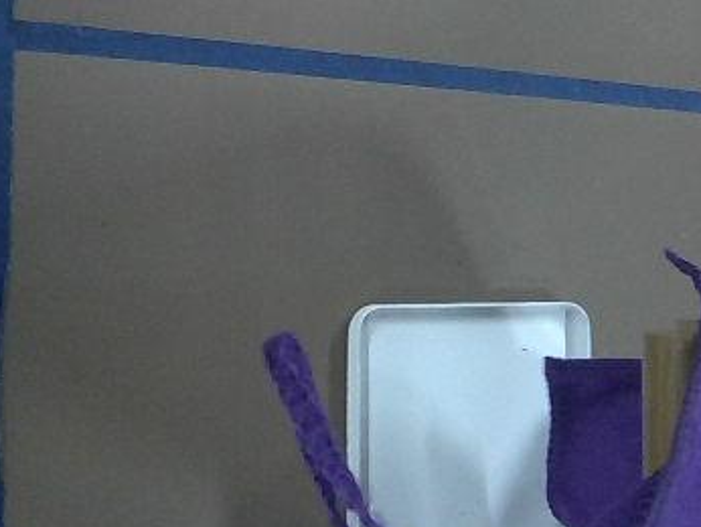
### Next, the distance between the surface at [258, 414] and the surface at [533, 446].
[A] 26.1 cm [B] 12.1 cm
[B]

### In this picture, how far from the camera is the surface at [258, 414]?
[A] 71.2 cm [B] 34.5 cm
[B]

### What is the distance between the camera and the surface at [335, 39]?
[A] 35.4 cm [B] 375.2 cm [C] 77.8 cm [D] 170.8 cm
[A]

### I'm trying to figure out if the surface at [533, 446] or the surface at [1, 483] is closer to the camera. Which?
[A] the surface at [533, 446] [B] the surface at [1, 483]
[B]

